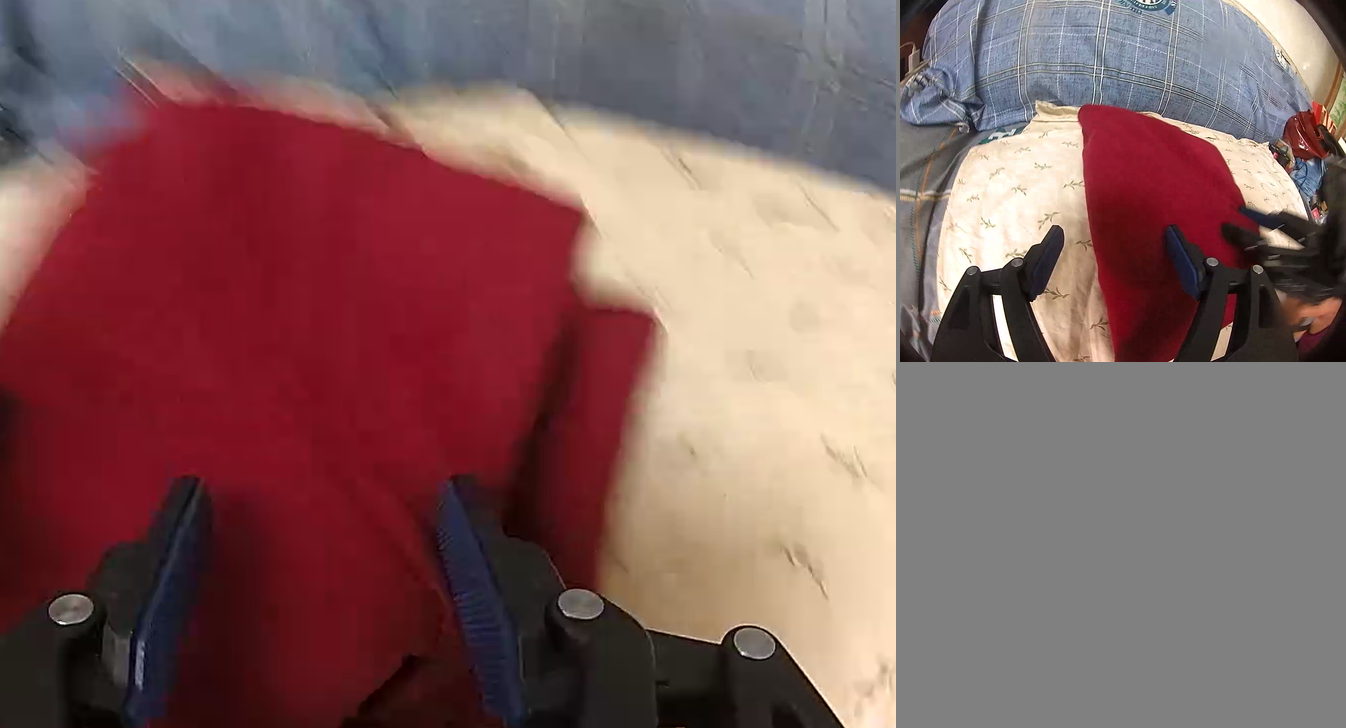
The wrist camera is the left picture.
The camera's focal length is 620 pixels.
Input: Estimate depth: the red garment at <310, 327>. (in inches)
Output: 6.5 in from the camera.
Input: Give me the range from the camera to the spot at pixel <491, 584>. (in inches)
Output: That's 3.5 in.
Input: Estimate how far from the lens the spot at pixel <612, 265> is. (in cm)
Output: Roughly 26.4 cm.
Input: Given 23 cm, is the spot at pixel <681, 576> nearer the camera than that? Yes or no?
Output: Yes.
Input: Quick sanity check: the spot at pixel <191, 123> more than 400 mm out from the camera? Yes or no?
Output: No.
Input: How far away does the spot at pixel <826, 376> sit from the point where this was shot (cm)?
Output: Roughly 21.9 cm from the viewpoint.
